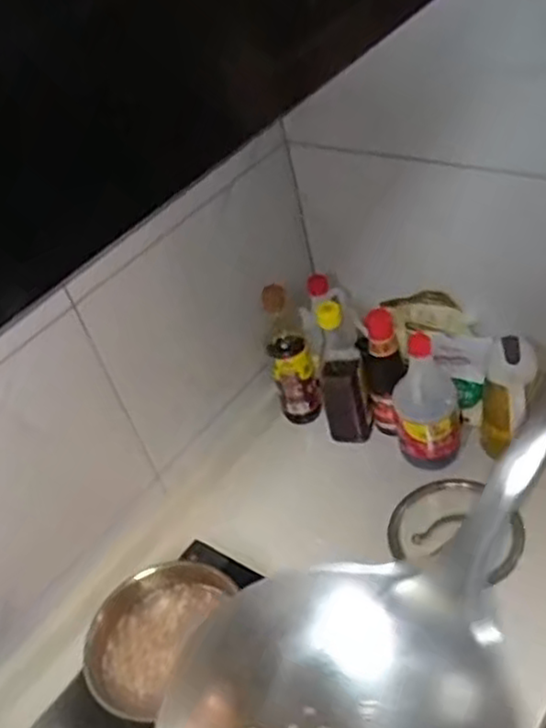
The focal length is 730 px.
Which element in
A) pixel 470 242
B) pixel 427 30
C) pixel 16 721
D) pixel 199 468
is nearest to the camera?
pixel 427 30

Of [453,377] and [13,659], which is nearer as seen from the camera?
[13,659]

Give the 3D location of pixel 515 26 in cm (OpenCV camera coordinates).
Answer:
(23.1, -32.2, 69.9)

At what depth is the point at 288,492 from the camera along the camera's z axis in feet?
3.843

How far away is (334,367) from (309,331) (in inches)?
2.81

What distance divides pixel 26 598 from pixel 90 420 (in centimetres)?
24.2

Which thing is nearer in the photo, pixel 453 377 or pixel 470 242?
pixel 453 377

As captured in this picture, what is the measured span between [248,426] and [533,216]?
1.856 ft

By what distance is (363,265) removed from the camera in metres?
1.451

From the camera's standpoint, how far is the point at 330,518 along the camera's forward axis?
1.182 m

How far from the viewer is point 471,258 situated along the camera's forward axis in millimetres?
1342

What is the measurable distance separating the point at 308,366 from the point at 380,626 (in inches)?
38.96

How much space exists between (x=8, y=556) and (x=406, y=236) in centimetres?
85.8

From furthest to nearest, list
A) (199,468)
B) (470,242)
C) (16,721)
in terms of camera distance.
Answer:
(470,242)
(199,468)
(16,721)

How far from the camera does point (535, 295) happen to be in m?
1.420

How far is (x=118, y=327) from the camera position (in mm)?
933

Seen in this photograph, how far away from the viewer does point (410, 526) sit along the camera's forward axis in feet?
3.372

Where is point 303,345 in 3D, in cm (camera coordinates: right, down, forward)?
(4.9, -2.9, 118.3)

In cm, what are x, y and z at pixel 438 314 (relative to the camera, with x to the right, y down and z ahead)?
(25.5, -7.6, 112.6)

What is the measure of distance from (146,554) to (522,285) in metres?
0.855

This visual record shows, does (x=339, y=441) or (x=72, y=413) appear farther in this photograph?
(x=339, y=441)

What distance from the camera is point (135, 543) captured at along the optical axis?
1.031 m

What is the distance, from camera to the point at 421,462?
1.111 m
